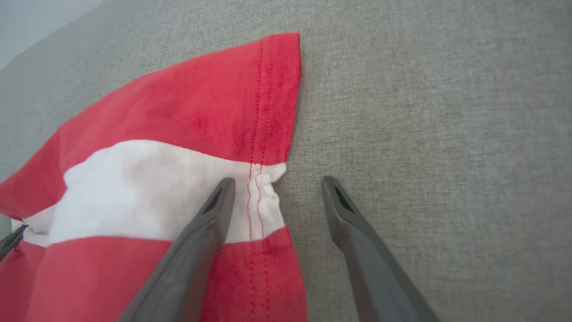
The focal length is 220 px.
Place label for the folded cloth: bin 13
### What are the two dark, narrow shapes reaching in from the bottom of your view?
They are the fingers of my gripper.

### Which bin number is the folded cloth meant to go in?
Bin 13

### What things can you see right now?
I can see a red and white piece of fabric, a grey surface beneath it, and two dark gripper fingers.

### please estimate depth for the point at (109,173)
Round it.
around 9 centimetres

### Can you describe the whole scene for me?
A red cloth with a white band lies on a plain grey surface, with a stitched edge facing the middle of the view. My two dark gripper fingers reach in from the bottom, one over the cloth and the other over the bare surface.

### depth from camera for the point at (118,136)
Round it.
around 10 centimetres

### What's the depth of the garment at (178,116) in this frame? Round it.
around 11 centimetres

